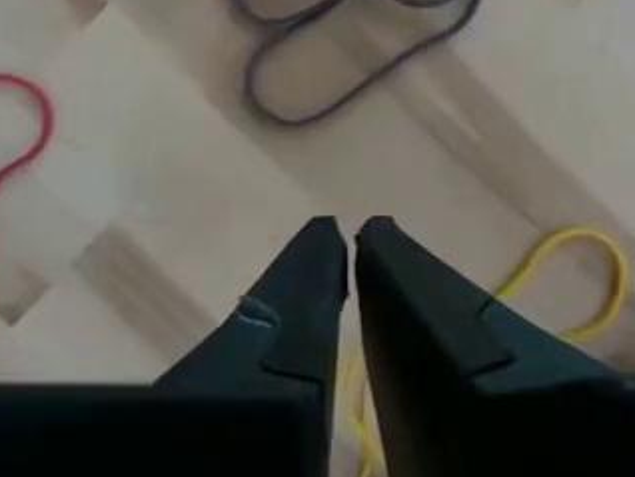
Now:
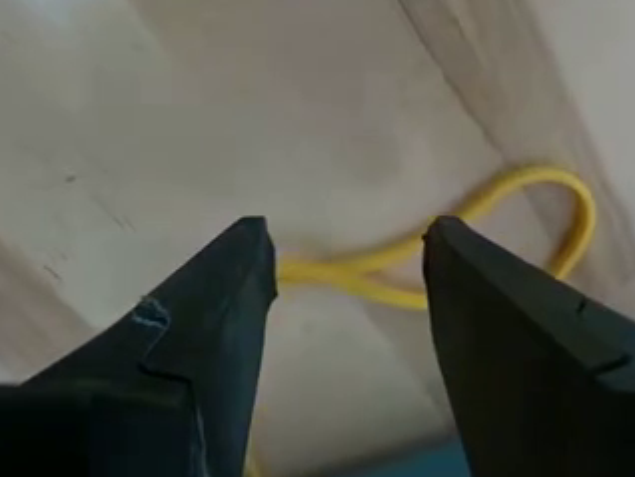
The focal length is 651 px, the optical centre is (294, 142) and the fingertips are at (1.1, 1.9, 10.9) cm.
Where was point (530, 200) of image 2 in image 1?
[570, 255]
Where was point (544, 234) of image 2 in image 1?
[592, 280]
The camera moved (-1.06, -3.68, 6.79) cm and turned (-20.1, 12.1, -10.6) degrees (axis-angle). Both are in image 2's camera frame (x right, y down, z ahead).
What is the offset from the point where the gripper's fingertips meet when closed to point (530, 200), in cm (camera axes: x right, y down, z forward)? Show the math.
In image 1: (570, 255)
Lens distortion: small
Without the rotation = (570, 255) rotated by (20.1, -12.1, 10.6) degrees = (414, 58)
Parallax in y = 58 - 200 = -142 px
Pixels from centre = 58 - 142 = -84 px
Depth = (focal length * move down - pixels from centre * move ahead) / parallax = (651 * (-3.68) - (-84) * 6.79) / (-142) = (-2395.68 - (-570.36)) / (-142) = -1825.32 / (-142) = 12.9 cm
Right of the camera = (x - centre x) * depth / focal length = (530 - 294) * 12.9 / 651 = 4.7 cm
Down from the camera = (y - centre y) * depth / focal length = (200 - 142) * 12.9 / 651 = 1.1 cm
Offset = (right, down, depth) - fingertips = (4.7, 1.1, 12.9) - (1.1, 1.9, 10.9) = (3.6, -0.8, 2.0) cm
Between the fingers? no
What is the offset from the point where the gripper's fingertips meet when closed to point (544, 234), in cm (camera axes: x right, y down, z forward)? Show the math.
In image 1: (592, 280)
Lens distortion: small
Without the rotation = (592, 280) rotated by (20.1, -12.1, 10.6) degrees = (426, 84)
Parallax in y = 84 - 234 = -150 px
Pixels from centre = 84 - 142 = -58 px
Depth = (focal length * move down - pixels from centre * move ahead) / parallax = (651 * (-3.68) - (-58) * 6.79) / (-150) = (-2395.68 - (-393.82)) / (-150) = -2001.86 / (-150) = 13.3 cm
Right of the camera = (x - centre x) * depth / focal length = (544 - 294) * 13.3 / 651 = 5.1 cm
Down from the camera = (y - centre y) * depth / focal length = (234 - 142) * 13.3 / 651 = 1.9 cm
Offset = (right, down, depth) - fingertips = (5.1, 1.9, 13.3) - (1.1, 1.9, 10.9) = (4.0, 0.0, 2.4) cm
Between the fingers? no
